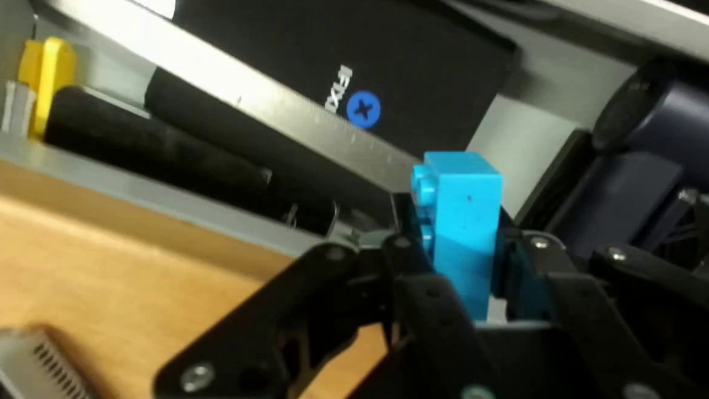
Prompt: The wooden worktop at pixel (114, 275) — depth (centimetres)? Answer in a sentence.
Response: The wooden worktop at pixel (114, 275) has a depth from the camera of 19.1 centimetres.

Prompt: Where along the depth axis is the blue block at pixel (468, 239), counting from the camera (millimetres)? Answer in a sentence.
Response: The blue block at pixel (468, 239) is at a depth of 144 millimetres.

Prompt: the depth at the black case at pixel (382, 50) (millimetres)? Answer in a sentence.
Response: In this image, the depth of the black case at pixel (382, 50) is roughly 277 millimetres.

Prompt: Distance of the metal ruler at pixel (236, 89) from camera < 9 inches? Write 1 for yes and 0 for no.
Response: 0

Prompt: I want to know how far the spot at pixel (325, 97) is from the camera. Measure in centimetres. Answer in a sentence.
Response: The estimated depth of the spot at pixel (325, 97) from the camera is 29.1 centimetres.

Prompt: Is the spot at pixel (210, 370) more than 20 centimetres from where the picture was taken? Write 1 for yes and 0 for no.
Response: 0

